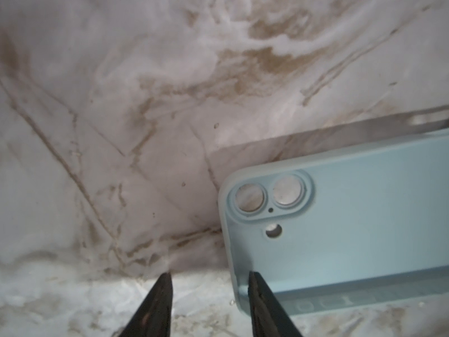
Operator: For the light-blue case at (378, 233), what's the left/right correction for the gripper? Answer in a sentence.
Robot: Seen from the wrist camera, the light-blue case is offset from the fingertips by 83 millimeters to the right.
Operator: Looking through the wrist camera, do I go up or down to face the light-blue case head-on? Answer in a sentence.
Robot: In this camera frame, the fingers aim at the light-blue case once they move up.
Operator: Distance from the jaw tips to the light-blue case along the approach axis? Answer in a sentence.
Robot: The remaining forward travel before the fingers are even with the light-blue case is 9 millimeters.
